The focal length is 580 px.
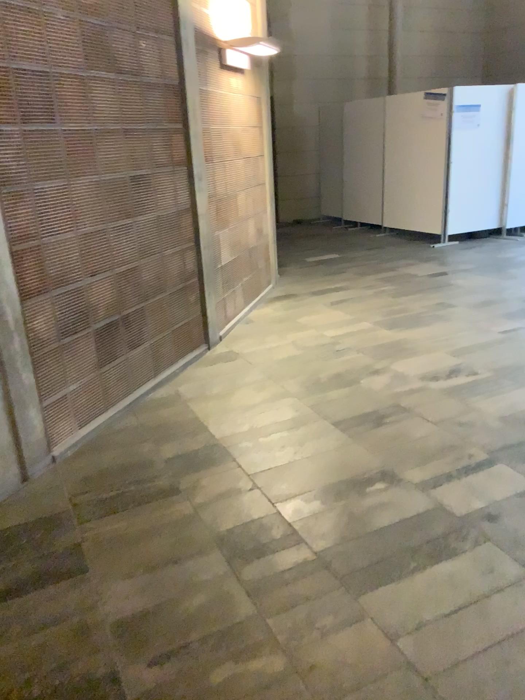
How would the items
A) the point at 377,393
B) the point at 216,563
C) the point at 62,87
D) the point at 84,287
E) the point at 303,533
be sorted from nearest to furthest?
the point at 216,563 < the point at 303,533 < the point at 62,87 < the point at 84,287 < the point at 377,393

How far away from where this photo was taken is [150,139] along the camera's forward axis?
11.4ft

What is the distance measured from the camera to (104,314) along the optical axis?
319cm

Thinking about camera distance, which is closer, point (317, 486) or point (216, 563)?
point (216, 563)

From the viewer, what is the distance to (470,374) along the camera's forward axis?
11.9ft

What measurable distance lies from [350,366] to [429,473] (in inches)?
53.0

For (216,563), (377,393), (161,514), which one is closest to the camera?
(216,563)

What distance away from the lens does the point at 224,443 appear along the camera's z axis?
2992 mm

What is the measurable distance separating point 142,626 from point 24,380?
128cm

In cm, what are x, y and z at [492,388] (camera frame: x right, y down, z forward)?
(136, 27, 343)

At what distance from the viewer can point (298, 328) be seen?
15.4 ft

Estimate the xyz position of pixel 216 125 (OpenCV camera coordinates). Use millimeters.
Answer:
(-344, -1645, 4418)

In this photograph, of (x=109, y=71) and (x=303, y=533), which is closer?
(x=303, y=533)

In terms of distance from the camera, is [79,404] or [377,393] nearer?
[79,404]

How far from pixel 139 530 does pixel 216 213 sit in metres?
2.78

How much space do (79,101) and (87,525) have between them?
2.01m

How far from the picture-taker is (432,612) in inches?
72.8

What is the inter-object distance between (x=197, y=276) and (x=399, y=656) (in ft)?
9.68

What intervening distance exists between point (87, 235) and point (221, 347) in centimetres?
159

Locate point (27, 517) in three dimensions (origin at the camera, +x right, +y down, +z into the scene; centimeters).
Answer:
(-99, 74, 247)

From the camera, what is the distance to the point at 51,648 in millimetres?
1808

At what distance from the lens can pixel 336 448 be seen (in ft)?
9.42

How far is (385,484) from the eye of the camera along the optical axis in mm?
2553
